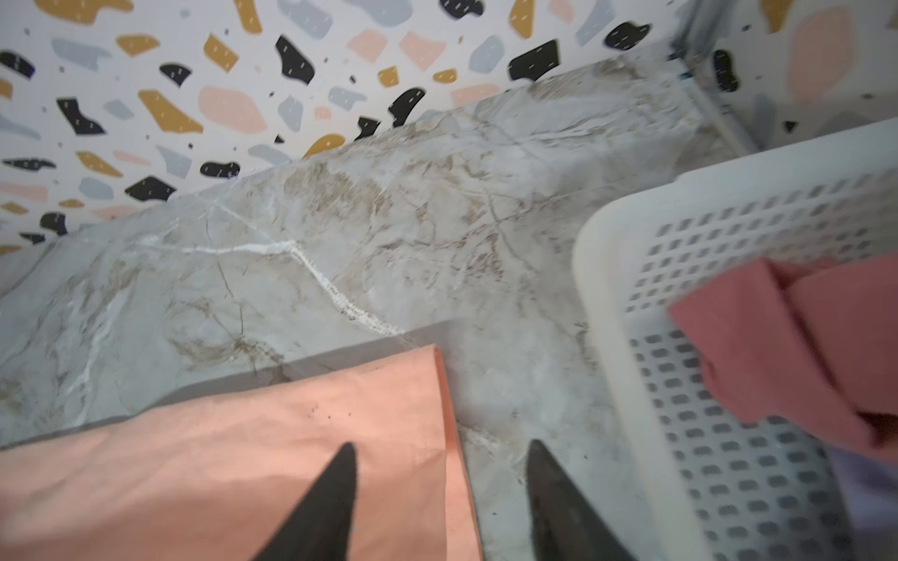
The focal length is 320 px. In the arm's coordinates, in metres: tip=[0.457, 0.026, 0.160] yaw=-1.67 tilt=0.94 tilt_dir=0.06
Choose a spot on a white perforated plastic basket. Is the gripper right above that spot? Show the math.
White perforated plastic basket: at (740, 484)
Where the gripper would land: (483, 448)
Offset right in the image ≈ 0.146 m
Offset up in the image ≈ -0.018 m
Image right, in the arm's axes = (cos(yaw), sin(yaw)) = (cos(-1.67), sin(-1.67)) = (-0.099, -0.995)
Image up, in the arm's axes = (-sin(yaw), cos(yaw)) = (0.995, -0.099)
Move = offset right × image right + offset up × image up = 0.146 × (-0.099, -0.995) + (-0.018) × (0.995, -0.099) = (-0.032, -0.143) m
Target = tip + move = (0.457, 0.026) + (-0.032, -0.143) = (0.425, -0.117) m
Distance to move = √((-0.032)² + (-0.143)²) = 0.147 m
Lined up (within 0.02 m)? 0.147 ≥ 0.02, so no
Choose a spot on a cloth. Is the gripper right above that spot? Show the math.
Cloth: at (790, 330)
Where the gripper would land: (483, 448)
Offset right in the image ≈ 0.159 m
Offset up in the image ≈ 0.048 m
Image right, in the arm's axes = (cos(yaw), sin(yaw)) = (cos(-1.67), sin(-1.67)) = (-0.099, -0.995)
Image up, in the arm's axes = (-sin(yaw), cos(yaw)) = (0.995, -0.099)
Move = offset right × image right + offset up × image up = 0.159 × (-0.099, -0.995) + 0.048 × (0.995, -0.099) = (0.032, -0.163) m
Target = tip + move = (0.457, 0.026) + (0.032, -0.163) = (0.489, -0.137) m
Distance to move = √(0.032² + (-0.163)²) = 0.166 m
Lined up (within 0.02 m)? 0.166 ≥ 0.02, so no
